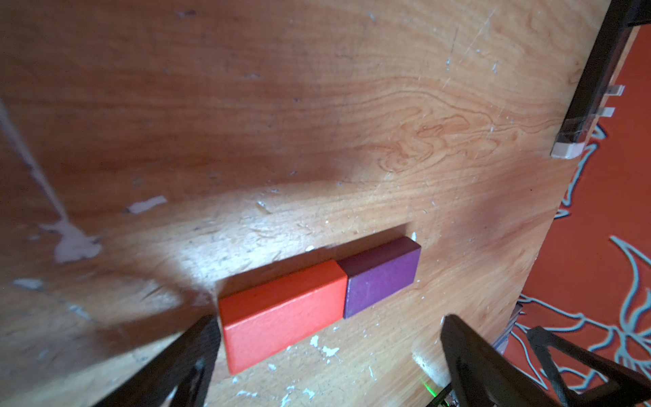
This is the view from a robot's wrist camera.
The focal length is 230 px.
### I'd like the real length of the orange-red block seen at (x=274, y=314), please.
0.059 m

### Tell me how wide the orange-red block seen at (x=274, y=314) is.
0.032 m

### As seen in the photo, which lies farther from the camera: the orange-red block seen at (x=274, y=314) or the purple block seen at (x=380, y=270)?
The purple block

